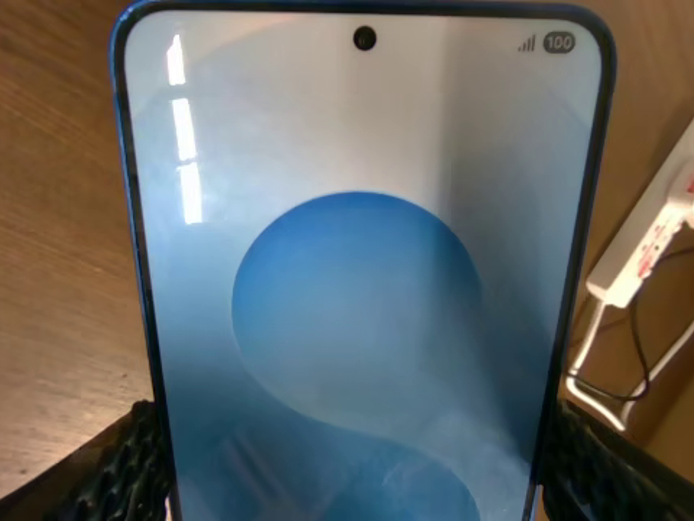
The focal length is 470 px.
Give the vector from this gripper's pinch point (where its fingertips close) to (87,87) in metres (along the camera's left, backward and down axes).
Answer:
(0.109, -0.100, -0.105)

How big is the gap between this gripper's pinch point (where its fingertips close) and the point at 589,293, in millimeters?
444

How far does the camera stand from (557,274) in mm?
79

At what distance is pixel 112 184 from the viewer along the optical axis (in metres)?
0.214

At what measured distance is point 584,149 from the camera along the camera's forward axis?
72 mm

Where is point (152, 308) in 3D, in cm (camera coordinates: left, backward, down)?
(3.4, -8.3, 0.8)

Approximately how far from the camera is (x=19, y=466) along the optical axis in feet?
0.787

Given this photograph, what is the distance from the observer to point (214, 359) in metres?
0.086

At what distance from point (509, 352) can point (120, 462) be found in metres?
0.068

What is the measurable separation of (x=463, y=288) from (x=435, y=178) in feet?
0.065

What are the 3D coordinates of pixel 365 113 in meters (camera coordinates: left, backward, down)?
(-0.003, -0.073, -0.023)

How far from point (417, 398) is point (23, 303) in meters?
0.202

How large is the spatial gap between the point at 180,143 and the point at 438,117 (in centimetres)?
4.1

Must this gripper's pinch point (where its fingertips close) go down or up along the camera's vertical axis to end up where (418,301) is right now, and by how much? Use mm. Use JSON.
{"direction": "up", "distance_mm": 27}

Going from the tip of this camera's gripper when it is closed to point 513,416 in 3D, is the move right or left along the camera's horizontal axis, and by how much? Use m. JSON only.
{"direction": "right", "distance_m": 0.030}

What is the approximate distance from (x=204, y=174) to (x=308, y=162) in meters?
0.017

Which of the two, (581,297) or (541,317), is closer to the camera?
(541,317)

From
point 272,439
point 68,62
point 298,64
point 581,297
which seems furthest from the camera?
point 581,297

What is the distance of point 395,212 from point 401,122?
0.047 ft

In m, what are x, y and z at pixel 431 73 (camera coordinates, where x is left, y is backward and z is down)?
(-0.013, -0.071, -0.028)

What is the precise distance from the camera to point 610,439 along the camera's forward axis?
0.073m

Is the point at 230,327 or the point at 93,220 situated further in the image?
the point at 93,220

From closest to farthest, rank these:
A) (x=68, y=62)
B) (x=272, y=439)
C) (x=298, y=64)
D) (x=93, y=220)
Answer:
(x=298, y=64) → (x=272, y=439) → (x=68, y=62) → (x=93, y=220)

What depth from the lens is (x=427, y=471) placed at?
0.092 metres

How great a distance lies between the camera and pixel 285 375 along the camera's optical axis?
87mm

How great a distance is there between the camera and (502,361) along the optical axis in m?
0.085

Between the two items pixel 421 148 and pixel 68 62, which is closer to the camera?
pixel 421 148
